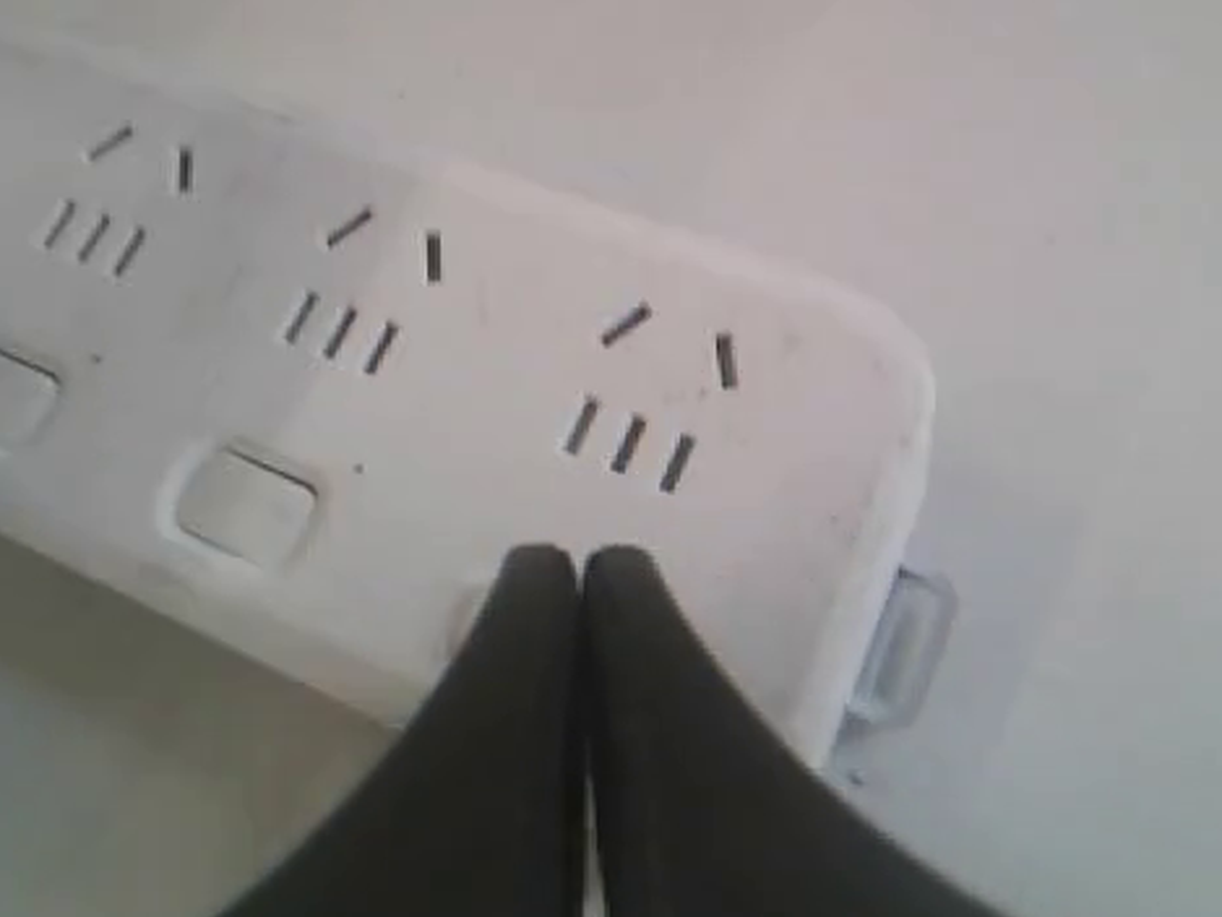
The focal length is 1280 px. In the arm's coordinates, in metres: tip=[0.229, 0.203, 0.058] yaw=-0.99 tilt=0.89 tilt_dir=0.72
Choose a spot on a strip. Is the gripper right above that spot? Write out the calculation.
Strip: at (506, 306)
Spot straight below the gripper: (592, 752)
Error right in the image ≈ -0.006 m
Error up in the image ≈ 0.044 m
Image right, in the arm's axes = (cos(yaw), sin(yaw)) = (cos(-0.99), sin(-0.99)) = (0.549, -0.836)
Image up, in the arm's axes = (-sin(yaw), cos(yaw)) = (0.836, 0.549)
Move = error right * image right + error up * image up = -0.006 * (0.549, -0.836) + 0.044 * (0.836, 0.549) = (0.033, 0.029) m
Target = tip + move = (0.229, 0.203) + (0.033, 0.029) = (0.262, 0.232) m
Length of the move = sqrt(0.033^2 + 0.029^2) = 0.044 m
Lined up (within 0.02 m)? 0.044 >= 0.02, so no
